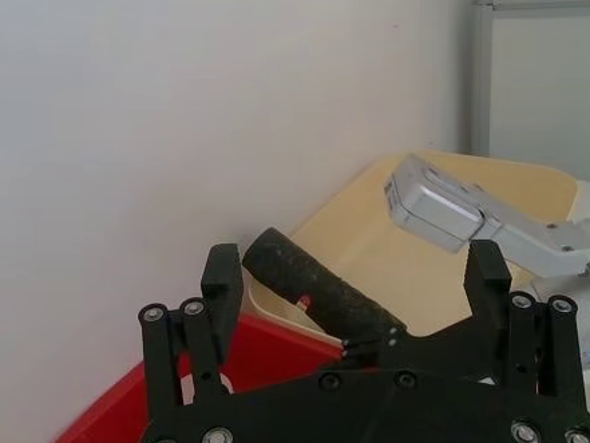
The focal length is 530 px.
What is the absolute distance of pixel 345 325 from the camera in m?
0.438

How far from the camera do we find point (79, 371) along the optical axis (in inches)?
15.79

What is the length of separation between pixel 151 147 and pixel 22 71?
0.110 metres

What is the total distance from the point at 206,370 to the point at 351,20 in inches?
20.97

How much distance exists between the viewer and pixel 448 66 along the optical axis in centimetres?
85.6

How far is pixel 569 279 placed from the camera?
0.275 m

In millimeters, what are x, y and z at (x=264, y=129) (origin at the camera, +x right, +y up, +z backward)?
(-29, 89, -511)

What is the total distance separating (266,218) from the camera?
21.56 inches

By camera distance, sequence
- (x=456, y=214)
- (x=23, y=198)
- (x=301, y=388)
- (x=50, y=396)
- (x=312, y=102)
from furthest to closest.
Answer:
(x=312, y=102) > (x=50, y=396) > (x=23, y=198) > (x=456, y=214) > (x=301, y=388)

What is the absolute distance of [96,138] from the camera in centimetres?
37.2

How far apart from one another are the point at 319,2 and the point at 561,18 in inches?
18.09

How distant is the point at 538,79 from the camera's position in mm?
838

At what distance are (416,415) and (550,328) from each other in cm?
5.4

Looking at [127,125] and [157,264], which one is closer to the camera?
[127,125]

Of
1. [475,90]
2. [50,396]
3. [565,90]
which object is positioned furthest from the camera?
[475,90]

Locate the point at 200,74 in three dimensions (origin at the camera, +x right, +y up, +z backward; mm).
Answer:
(-76, 119, -431)

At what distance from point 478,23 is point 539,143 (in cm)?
23.5

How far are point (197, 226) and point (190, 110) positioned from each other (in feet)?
0.335

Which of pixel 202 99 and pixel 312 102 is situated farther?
pixel 312 102

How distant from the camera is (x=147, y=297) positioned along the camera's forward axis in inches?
17.51

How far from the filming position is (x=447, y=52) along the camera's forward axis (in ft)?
2.747

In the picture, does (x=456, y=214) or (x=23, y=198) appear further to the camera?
(x=23, y=198)

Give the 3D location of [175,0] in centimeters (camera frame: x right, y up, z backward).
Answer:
(-8.8, 16.4, -39.5)
